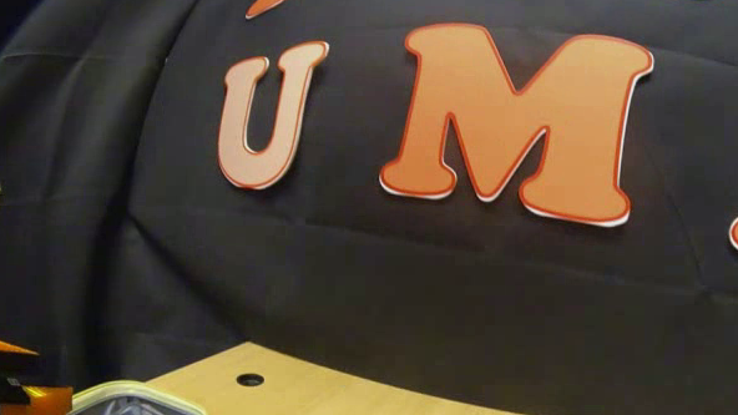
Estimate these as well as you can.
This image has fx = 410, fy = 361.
Work out whether the surface at (203, 287) or the surface at (721, 380) is the more distant one. Answer: surface at (203, 287)
What's the depth to the surface at (429, 99)? Measure in centimetres. Number only. Answer: 55.7
Along the viewing direction, how far away is the surface at (539, 128)? Measure in centimetres. Number only. Answer: 48.2
distance from camera to the surface at (737, 25)? Measure in centimetres. Number only. Answer: 33.8
